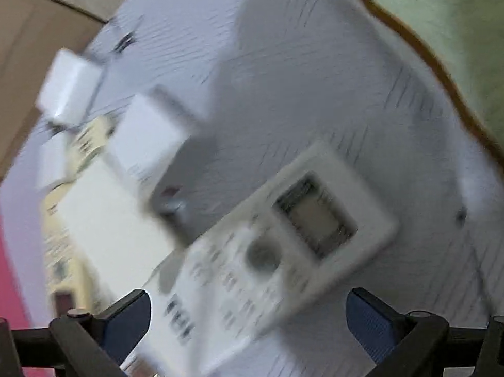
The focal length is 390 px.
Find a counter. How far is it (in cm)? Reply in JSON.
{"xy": [354, 58], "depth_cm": 17.6}
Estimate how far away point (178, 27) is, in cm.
24.5
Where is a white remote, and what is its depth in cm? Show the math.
Location: (281, 243)
Edges: (217, 222), (294, 314)
Size in the image = √((294 − 217)² + (314 − 222)²) = 120 px
True size ≈ 5.4 cm
Depth = focal length × true size / size in the image = 390 × 5.4 / 120 = 17.6 cm
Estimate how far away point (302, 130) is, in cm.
18.9
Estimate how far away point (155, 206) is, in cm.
22.1
